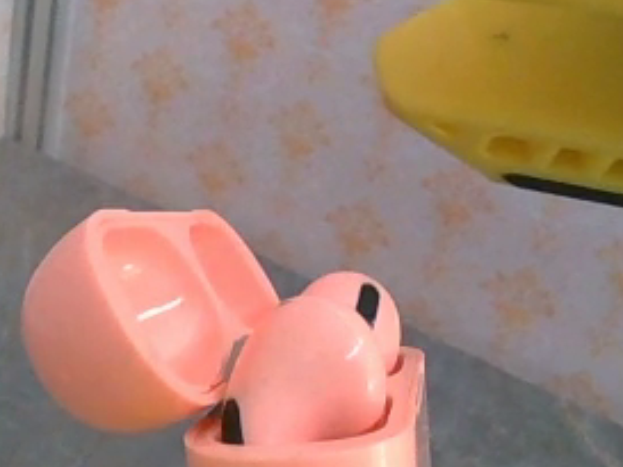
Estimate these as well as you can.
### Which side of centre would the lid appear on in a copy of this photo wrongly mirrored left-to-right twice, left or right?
Left.

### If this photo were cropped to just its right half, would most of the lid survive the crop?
No.

